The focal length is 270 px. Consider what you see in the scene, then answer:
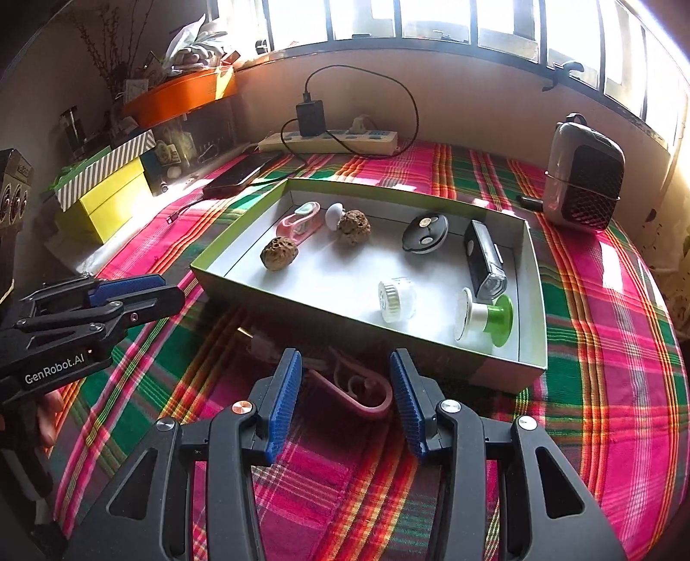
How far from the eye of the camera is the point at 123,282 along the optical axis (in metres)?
0.131

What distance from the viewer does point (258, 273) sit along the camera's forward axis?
21.5 cm

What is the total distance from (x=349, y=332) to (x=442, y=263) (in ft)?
0.359

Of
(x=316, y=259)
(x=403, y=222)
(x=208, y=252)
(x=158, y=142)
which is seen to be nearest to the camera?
(x=208, y=252)

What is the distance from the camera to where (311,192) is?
0.264 metres

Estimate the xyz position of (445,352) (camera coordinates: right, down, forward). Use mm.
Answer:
(51, 31, 122)

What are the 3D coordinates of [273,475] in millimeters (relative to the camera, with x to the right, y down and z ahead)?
(-37, 99, 113)

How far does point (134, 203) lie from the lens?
35.9cm

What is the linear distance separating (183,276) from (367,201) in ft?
0.641

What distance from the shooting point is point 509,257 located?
0.206 m

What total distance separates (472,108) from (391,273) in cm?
41.8

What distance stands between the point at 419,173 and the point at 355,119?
0.183m

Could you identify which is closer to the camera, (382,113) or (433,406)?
(433,406)

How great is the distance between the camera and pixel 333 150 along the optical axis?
410 mm

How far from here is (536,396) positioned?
0.123 meters

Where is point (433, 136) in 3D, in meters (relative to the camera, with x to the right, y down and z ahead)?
(0.178, -0.301, 0.439)

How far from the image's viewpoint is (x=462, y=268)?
20.1cm

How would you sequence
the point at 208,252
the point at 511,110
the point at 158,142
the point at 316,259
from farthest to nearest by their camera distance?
the point at 158,142, the point at 511,110, the point at 316,259, the point at 208,252

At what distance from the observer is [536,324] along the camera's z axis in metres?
0.130

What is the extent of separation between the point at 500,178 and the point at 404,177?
162mm

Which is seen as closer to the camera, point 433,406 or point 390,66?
point 433,406

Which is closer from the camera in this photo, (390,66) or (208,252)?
(208,252)

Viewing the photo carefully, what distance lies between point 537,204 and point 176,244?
457 mm
